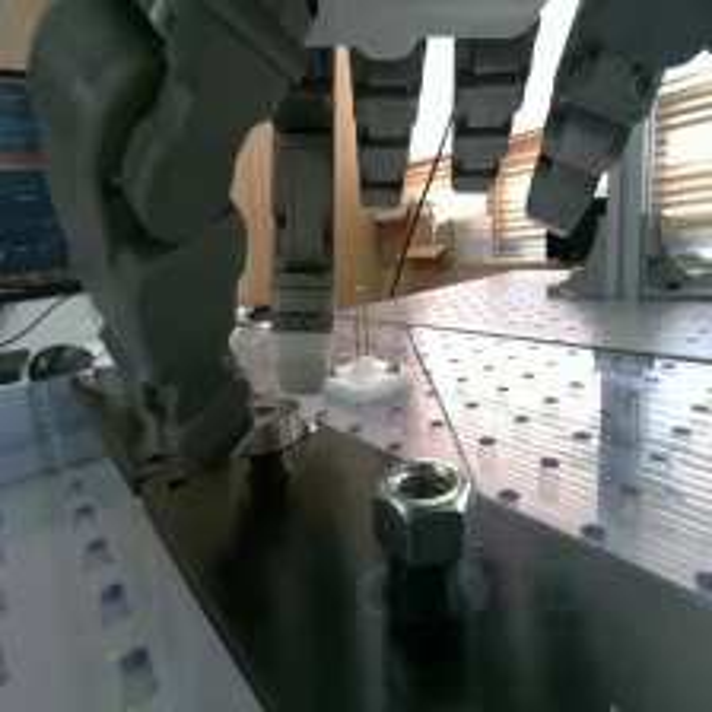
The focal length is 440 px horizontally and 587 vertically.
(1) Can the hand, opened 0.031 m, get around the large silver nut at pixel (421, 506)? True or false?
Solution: True
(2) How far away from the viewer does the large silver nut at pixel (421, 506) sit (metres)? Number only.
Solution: 0.081
